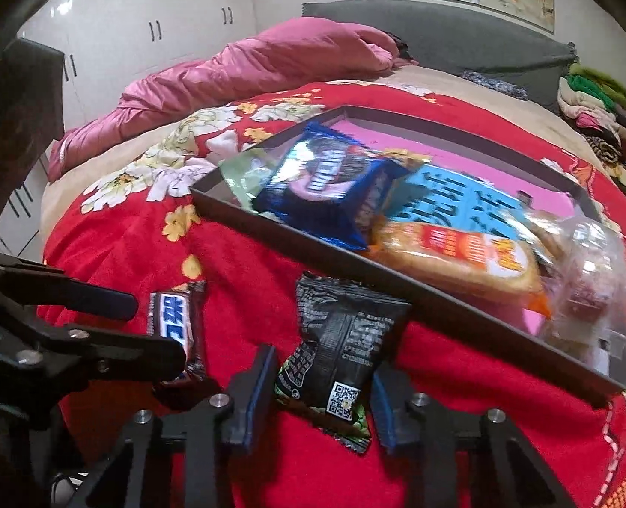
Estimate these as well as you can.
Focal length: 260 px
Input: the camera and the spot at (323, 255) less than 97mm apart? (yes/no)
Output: no
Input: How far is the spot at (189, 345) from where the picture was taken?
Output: 11.5cm
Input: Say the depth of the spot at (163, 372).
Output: 8.5cm
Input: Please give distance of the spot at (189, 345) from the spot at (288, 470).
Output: 7.6cm
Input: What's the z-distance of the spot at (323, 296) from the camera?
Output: 11.0cm
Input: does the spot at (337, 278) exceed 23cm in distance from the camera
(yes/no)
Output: no
